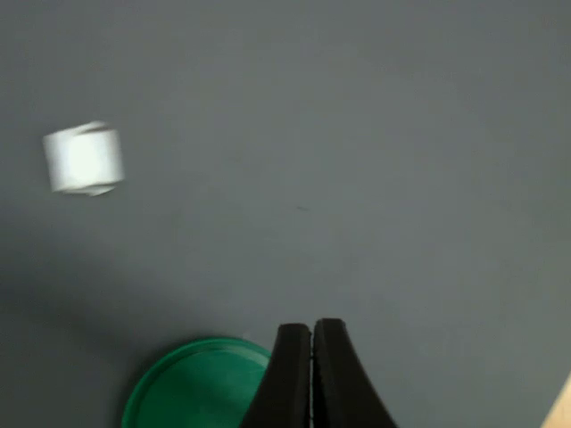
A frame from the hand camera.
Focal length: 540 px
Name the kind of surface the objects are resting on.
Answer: A plain dark grey surface
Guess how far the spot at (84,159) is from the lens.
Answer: It's 23.7 centimeters away.
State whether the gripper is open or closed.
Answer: The gripper looks closed, or very nearly so.
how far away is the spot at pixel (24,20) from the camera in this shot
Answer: Roughly 24.1 centimeters.
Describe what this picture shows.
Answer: A dark gripper points over a plain grey surface with a round green object near its tips and a small, blurry white object further off.
